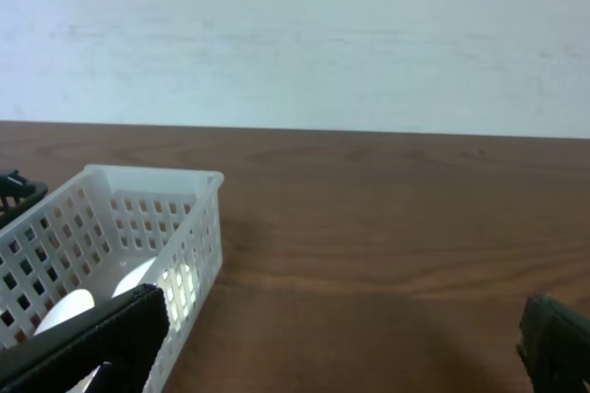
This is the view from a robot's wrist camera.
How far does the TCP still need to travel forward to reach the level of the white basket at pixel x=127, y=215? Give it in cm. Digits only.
21.7

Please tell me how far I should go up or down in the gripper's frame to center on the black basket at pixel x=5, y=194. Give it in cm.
down by 6.6

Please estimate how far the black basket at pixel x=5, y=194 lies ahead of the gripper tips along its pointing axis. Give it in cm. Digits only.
19.9

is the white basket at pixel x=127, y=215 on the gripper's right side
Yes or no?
no

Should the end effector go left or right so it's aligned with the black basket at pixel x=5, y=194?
left

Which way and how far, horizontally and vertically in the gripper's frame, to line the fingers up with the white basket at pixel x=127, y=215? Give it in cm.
left by 19.0; down by 9.5

